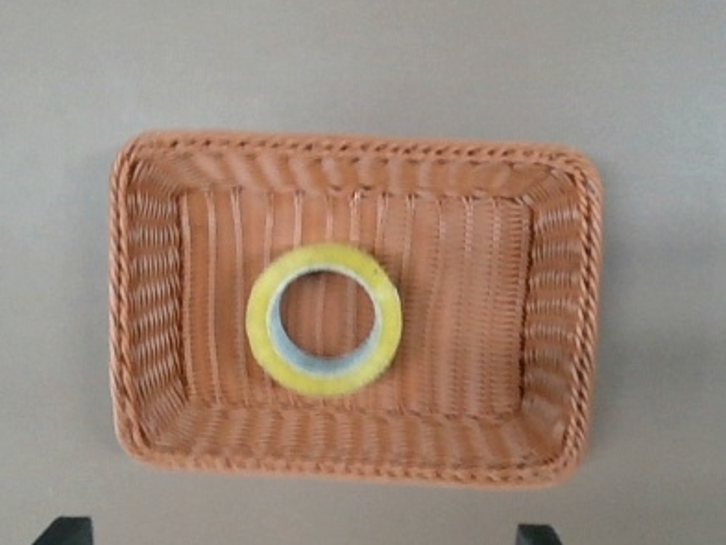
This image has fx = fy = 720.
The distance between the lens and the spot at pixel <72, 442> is 58.3 centimeters.
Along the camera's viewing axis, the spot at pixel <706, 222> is 55.7 centimeters out.
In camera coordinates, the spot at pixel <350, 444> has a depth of 54.6 centimeters.
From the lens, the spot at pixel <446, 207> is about 55.8 centimeters away.
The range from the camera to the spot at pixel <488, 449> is 54.1 centimeters.
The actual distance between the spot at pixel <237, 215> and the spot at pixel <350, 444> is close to 19.8 centimeters.
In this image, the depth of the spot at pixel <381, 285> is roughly 51.9 centimeters.
